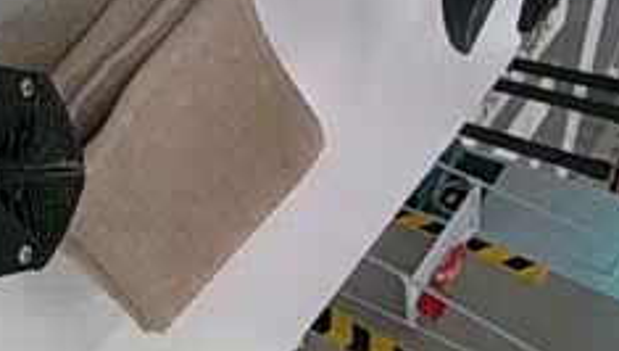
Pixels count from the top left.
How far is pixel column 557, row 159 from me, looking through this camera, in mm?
Looks like 2166 millimeters.

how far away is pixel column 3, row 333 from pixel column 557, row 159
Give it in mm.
roughly 2145 millimeters

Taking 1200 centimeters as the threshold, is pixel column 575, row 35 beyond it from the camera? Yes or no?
no

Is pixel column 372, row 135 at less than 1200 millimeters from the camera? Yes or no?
yes

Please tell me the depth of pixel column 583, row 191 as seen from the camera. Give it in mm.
It's roughly 2711 millimeters from the lens.

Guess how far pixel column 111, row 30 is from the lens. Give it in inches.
Close to 11.6 inches.

